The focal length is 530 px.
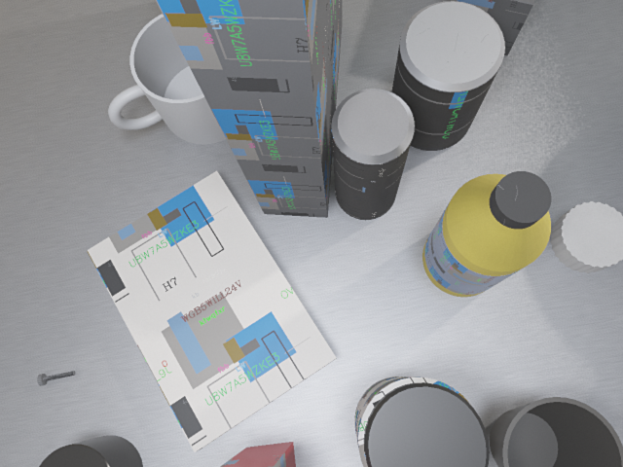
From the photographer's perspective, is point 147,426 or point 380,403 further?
point 147,426

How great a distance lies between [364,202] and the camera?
0.41 m

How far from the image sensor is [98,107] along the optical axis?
0.50 m

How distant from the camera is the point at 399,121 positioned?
1.100ft

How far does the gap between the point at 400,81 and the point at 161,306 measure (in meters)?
0.26

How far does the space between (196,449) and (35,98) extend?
0.36 metres

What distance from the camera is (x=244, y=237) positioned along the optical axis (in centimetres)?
44.1

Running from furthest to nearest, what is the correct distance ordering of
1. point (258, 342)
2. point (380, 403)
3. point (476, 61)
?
point (258, 342) → point (476, 61) → point (380, 403)

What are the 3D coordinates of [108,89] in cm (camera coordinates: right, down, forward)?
(-19.5, -13.9, 50.9)

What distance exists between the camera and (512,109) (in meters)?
0.48

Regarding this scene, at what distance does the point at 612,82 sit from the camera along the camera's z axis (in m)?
0.48

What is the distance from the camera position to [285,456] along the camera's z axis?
0.36 m

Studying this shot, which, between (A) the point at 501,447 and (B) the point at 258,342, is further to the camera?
(B) the point at 258,342

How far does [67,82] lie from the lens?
1.684ft

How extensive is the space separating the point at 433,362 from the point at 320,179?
0.18 metres

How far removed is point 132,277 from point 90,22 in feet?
0.90

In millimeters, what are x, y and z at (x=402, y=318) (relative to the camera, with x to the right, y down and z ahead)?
(75, 70, 435)
